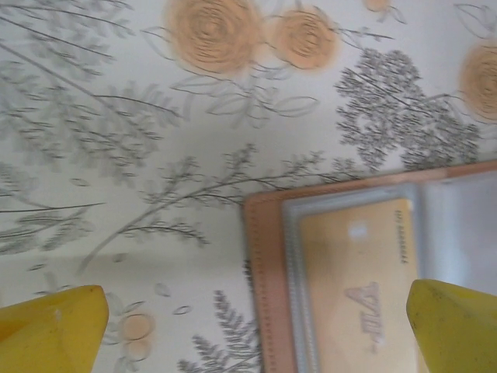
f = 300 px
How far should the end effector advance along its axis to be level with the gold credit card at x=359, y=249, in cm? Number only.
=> 4.9
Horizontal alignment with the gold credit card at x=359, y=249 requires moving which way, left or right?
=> right
